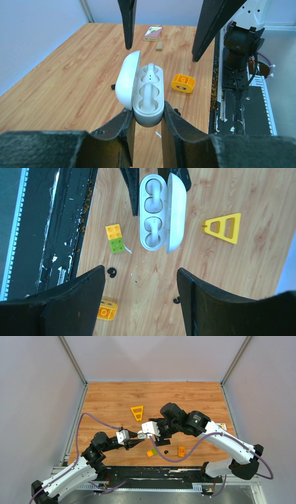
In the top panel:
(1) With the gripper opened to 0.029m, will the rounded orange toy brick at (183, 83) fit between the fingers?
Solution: nope
